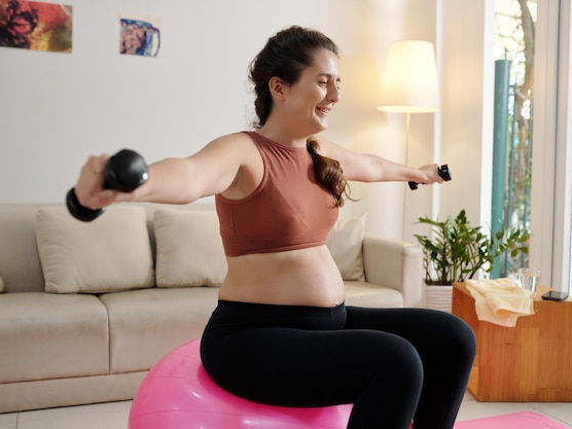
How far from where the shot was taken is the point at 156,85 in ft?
12.1

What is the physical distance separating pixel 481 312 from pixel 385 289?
0.60 meters

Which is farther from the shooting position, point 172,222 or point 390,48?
point 390,48

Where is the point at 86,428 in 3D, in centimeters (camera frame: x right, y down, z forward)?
(-74, 79, 239)

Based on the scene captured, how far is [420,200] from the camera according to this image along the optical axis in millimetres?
4368

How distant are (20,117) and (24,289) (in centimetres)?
94

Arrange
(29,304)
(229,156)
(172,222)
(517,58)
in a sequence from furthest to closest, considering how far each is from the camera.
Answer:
(517,58), (172,222), (29,304), (229,156)

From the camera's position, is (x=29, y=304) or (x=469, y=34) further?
(x=469, y=34)

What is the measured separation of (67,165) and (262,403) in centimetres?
247

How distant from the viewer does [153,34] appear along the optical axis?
366 centimetres

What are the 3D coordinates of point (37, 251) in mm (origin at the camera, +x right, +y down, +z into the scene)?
(-1205, 180, 3141)

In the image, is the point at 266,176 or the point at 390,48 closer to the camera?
the point at 266,176

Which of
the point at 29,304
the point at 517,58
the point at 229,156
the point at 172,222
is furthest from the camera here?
the point at 517,58

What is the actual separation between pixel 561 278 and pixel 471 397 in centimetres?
106

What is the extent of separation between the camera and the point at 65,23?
3463 mm

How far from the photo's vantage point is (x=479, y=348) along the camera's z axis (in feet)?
9.01

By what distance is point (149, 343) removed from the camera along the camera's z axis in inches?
107

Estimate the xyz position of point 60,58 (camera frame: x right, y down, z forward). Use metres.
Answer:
(-1.21, -0.84, 3.47)

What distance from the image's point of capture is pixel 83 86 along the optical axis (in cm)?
353

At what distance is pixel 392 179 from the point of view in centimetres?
200

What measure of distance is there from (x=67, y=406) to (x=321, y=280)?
1.59 meters

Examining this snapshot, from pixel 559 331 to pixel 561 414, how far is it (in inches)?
13.0

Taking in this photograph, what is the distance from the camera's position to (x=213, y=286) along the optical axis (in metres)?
3.20
